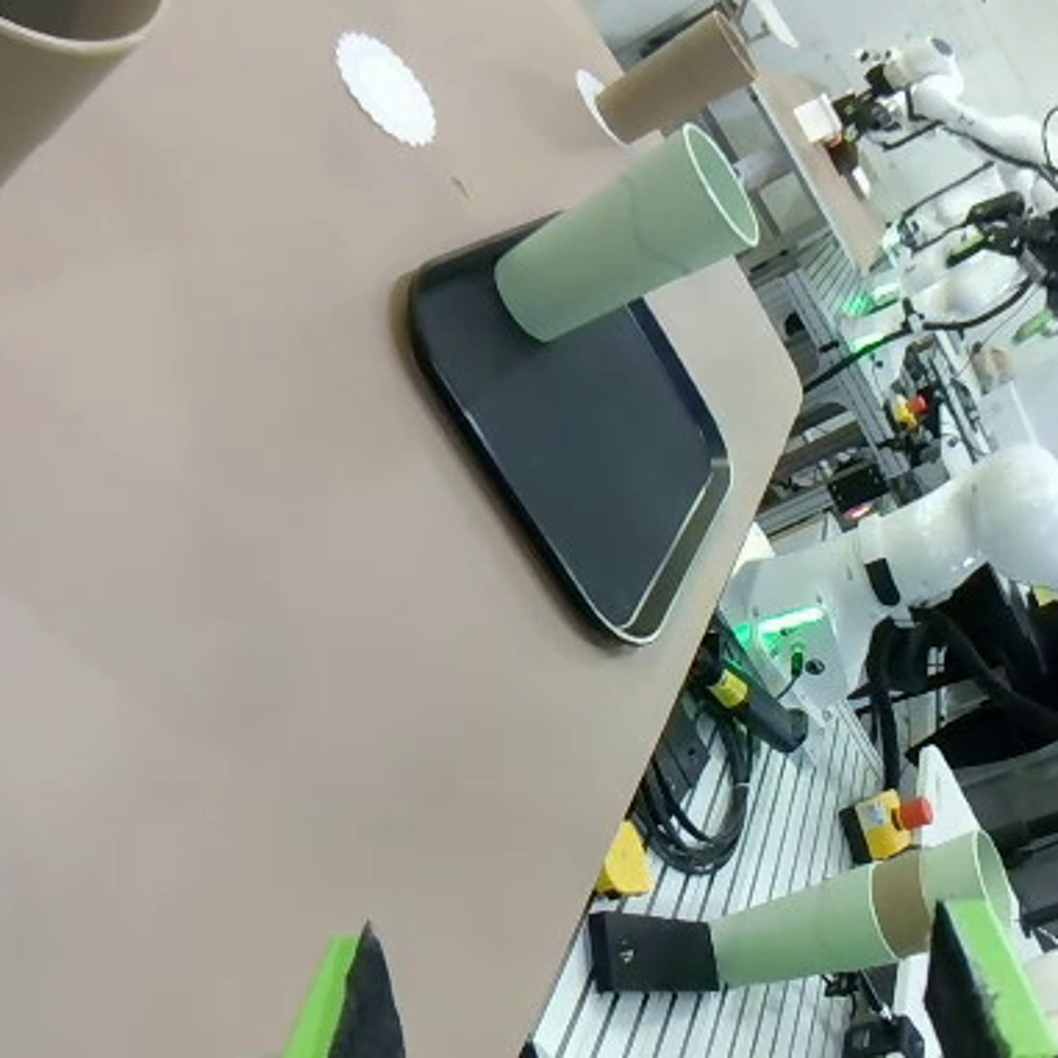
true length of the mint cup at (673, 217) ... 0.172 m.
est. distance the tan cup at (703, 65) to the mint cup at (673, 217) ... 0.488 m.
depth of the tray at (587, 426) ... 0.669 m.
